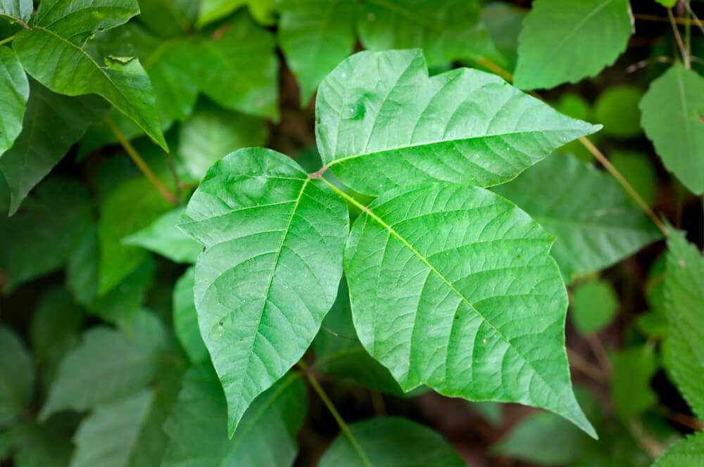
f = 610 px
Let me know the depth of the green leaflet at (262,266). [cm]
17.6cm.

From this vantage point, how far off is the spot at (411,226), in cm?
18.4cm.

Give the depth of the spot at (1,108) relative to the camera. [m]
0.179m.

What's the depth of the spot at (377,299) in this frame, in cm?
17.6cm.

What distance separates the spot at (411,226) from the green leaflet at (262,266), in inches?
1.8in.

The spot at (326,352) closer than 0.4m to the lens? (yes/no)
Yes.

